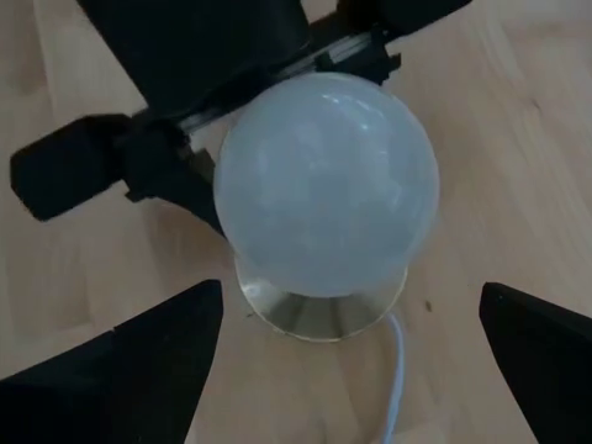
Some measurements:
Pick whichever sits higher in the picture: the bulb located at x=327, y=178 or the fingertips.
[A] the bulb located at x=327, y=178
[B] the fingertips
A
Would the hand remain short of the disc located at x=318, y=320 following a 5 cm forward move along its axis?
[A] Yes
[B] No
A
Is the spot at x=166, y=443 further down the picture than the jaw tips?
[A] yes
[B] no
A
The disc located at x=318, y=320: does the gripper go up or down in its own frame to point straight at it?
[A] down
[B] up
A
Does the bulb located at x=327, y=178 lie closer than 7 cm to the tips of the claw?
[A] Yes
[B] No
A
